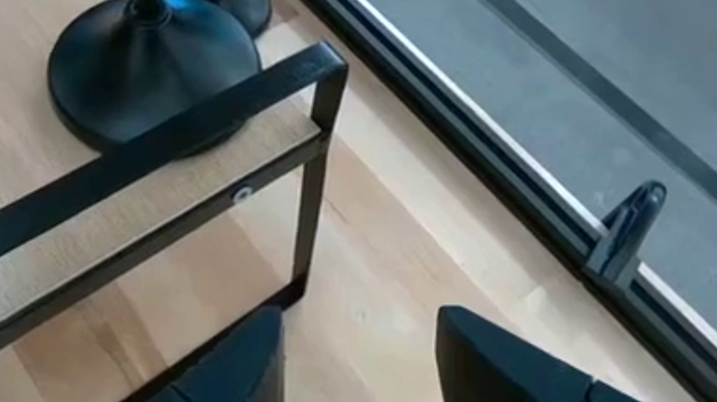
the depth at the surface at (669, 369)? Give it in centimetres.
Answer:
Around 33.5 cm.
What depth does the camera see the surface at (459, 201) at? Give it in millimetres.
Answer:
Around 374 mm.
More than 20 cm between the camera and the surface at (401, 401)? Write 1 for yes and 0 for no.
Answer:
1
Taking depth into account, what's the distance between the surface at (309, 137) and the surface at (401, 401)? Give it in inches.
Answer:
Around 6.6 in.
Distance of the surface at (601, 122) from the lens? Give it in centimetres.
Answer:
Around 160.4 cm.
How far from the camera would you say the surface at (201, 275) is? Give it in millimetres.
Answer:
Around 323 mm.
